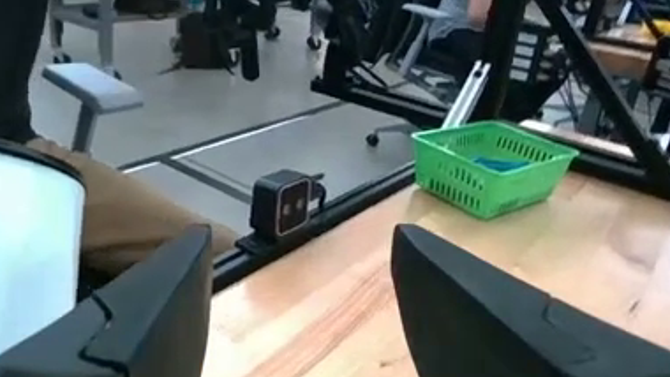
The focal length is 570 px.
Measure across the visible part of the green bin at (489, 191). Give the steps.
Actual size ≈ 15.6 cm
Opposite edges: (413, 140), (550, 192)
Size in pixels = √((550 - 413)² + (192 - 140)²) = 147 px
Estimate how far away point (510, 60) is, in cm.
75.1
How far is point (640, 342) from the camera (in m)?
0.062
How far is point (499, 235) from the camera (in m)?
0.535
